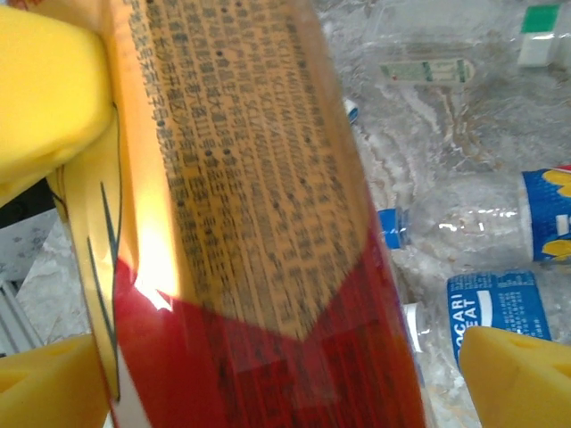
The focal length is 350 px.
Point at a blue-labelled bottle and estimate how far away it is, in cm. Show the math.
Pixel: (491, 218)
Opposite edges: (473, 174), (481, 267)
Span in the image = sqrt((481 - 473)**2 + (267 - 174)**2) = 93 px
Actual span ~ 7.3 cm
Distance = focal length * actual span / span in the image = 350 * 7.3 / 93 = 27.5 cm
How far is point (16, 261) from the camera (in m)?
0.608
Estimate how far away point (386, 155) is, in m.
0.316
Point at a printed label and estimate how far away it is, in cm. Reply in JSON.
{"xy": [502, 300], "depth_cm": 18.6}
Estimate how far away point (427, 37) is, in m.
0.326
